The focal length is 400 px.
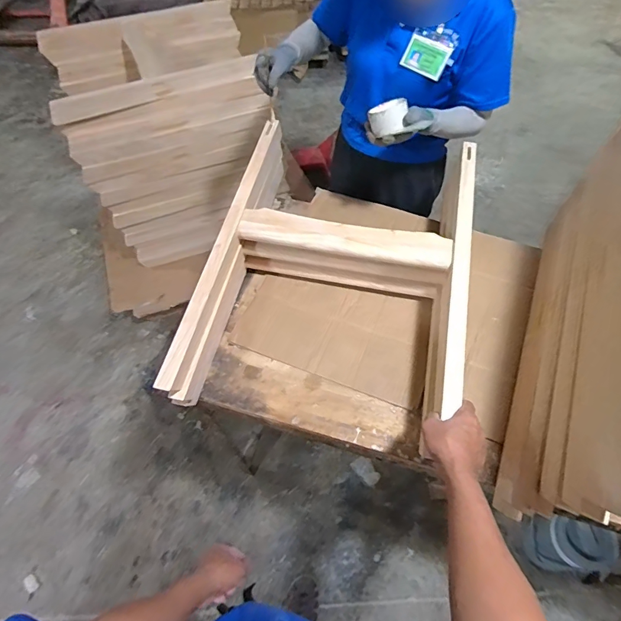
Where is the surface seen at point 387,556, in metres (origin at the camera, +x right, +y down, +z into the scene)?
(0.252, 0.807, 1.329)

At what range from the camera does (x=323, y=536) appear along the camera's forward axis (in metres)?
1.371

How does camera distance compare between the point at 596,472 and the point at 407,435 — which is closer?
the point at 596,472

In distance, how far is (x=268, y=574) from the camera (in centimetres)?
130.2

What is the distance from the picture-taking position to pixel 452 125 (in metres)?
0.933

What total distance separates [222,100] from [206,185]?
0.347 meters

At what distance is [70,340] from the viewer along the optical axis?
1.783 meters

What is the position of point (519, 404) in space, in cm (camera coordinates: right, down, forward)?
(38.8, 17.4, 74.1)

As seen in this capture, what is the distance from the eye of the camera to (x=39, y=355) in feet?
5.700

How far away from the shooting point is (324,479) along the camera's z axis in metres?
1.460

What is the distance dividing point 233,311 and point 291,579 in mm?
930

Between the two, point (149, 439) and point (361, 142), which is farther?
point (149, 439)

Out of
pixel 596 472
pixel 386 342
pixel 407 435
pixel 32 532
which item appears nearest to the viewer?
pixel 596 472

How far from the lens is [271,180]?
3.490 ft

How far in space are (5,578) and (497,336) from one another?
1.634 metres

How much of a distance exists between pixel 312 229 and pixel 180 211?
1042mm

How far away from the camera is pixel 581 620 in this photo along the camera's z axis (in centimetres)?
115.6

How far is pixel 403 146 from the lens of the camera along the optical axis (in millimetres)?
1099

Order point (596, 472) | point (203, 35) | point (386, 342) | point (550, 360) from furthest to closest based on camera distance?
point (203, 35)
point (386, 342)
point (550, 360)
point (596, 472)

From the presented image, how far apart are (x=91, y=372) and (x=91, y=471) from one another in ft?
1.393

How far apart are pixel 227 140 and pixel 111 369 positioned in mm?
1072

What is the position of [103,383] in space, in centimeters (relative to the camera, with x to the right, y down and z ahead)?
(-85.8, 30.3, 169.0)

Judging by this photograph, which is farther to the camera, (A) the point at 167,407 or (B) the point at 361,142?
(A) the point at 167,407
